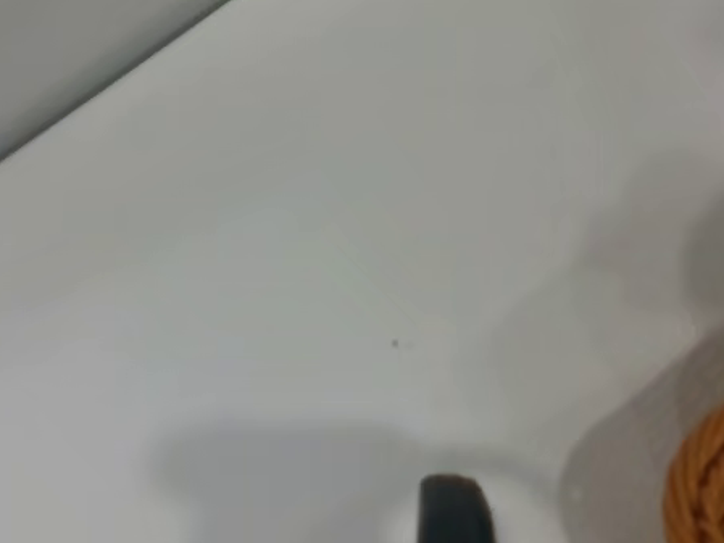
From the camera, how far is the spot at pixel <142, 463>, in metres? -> 0.379
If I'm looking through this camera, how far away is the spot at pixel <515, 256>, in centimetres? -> 40.3
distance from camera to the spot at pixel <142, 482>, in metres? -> 0.377
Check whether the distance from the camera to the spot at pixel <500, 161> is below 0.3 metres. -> No
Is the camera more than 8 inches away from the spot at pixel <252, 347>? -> Yes
